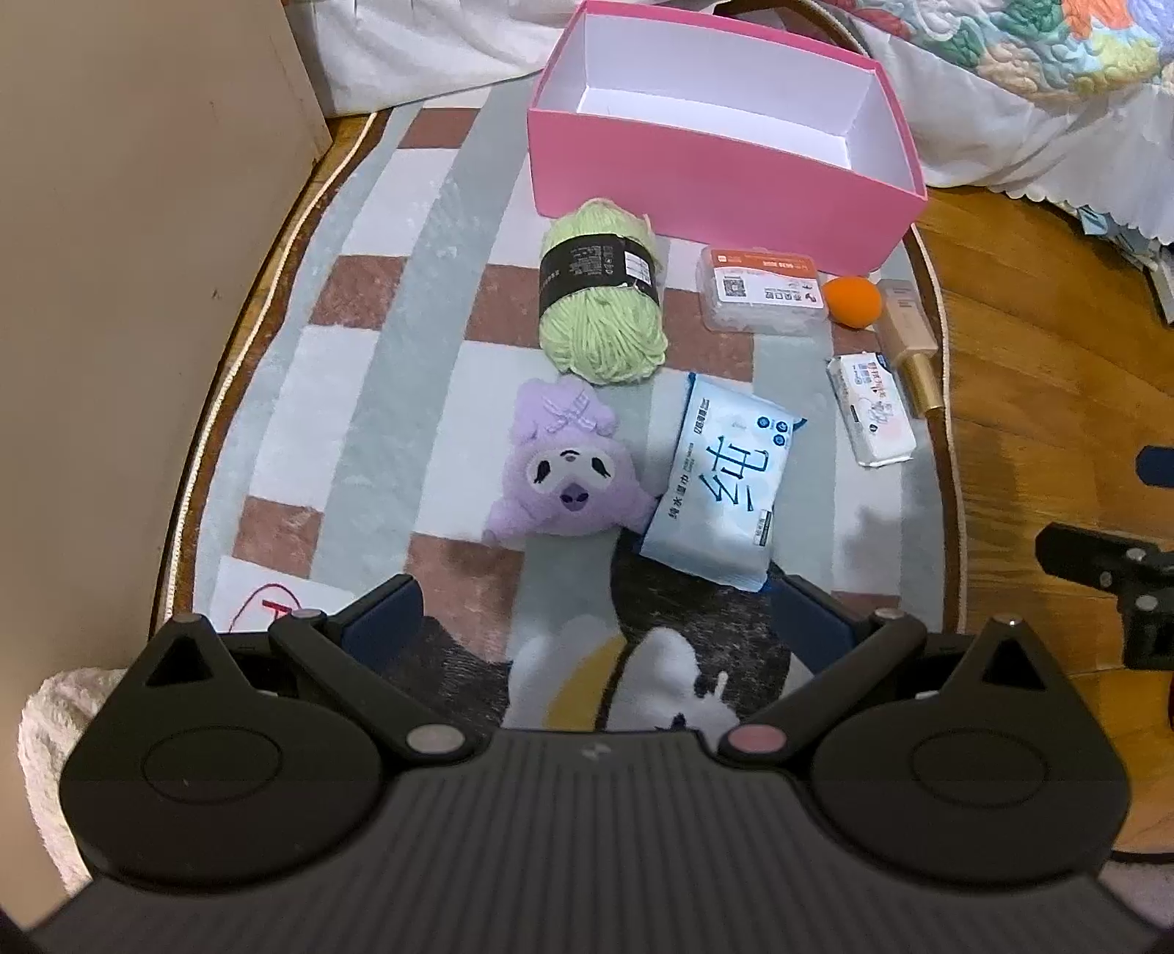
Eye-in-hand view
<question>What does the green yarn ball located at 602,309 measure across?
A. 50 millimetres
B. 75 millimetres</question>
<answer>B. 75 millimetres</answer>
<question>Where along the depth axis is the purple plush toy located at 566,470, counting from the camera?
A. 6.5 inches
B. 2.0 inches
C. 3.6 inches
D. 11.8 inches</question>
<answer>D. 11.8 inches</answer>
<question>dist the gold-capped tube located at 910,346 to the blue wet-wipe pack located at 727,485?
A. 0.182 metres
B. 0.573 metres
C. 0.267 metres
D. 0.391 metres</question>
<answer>A. 0.182 metres</answer>
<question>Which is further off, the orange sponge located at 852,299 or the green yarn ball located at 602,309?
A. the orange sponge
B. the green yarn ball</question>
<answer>A. the orange sponge</answer>
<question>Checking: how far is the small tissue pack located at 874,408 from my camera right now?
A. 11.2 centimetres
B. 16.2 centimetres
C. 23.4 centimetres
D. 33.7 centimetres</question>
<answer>D. 33.7 centimetres</answer>
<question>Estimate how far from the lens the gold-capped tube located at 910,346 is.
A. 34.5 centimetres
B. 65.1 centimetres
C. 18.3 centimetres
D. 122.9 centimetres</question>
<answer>A. 34.5 centimetres</answer>
